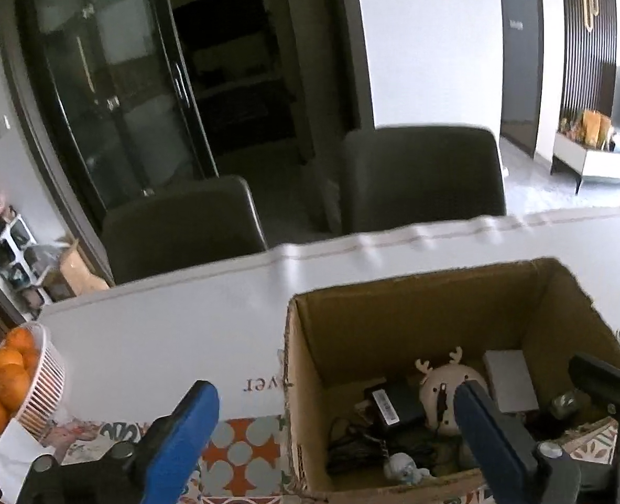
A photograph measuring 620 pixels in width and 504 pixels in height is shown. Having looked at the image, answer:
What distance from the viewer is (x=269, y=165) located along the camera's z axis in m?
2.754

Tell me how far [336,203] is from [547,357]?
4.899ft

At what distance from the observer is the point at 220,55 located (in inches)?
95.66

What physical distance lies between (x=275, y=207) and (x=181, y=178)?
0.788 m

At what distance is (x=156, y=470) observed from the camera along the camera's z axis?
0.063 meters

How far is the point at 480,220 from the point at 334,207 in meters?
1.206

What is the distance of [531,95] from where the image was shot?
2402mm

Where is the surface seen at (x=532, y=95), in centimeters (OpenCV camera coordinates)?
(213.6, -167.4, 237.7)

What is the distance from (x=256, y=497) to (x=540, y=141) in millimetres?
3068

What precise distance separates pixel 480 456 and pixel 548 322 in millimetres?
232

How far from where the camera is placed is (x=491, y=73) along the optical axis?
106.8cm

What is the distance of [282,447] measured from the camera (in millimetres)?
286

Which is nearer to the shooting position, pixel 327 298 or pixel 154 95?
pixel 327 298

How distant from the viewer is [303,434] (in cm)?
17.7

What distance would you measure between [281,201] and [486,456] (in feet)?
7.113

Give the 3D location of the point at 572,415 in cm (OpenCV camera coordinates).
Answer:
(21.9, 12.9, 17.6)

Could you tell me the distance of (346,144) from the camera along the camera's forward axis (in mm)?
662

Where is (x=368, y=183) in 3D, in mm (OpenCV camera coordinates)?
(122, -149, 677)

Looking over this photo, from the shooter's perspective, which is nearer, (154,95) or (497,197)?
(497,197)

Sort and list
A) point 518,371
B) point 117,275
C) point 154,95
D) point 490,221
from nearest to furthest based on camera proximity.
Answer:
point 518,371 → point 490,221 → point 117,275 → point 154,95

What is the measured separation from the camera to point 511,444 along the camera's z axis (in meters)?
0.061

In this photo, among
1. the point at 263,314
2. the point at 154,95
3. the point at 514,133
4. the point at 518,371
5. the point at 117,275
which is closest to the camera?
the point at 518,371
